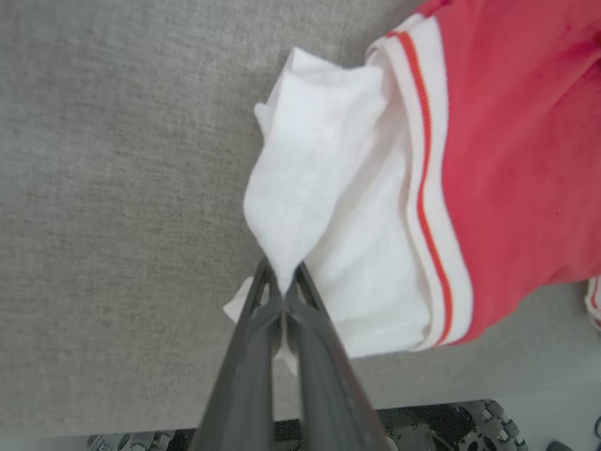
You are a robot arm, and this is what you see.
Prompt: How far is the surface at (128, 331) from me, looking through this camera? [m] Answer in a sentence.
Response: The distance from the camera to the surface at (128, 331) comes out to 0.100m.

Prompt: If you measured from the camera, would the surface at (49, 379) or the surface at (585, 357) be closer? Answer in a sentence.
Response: Depth-wise, of the surface at (49, 379) and the surface at (585, 357), the nearer is the surface at (49, 379).

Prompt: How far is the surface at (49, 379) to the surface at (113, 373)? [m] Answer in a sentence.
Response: From the surface at (49, 379) to the surface at (113, 373) it is 0.020m.

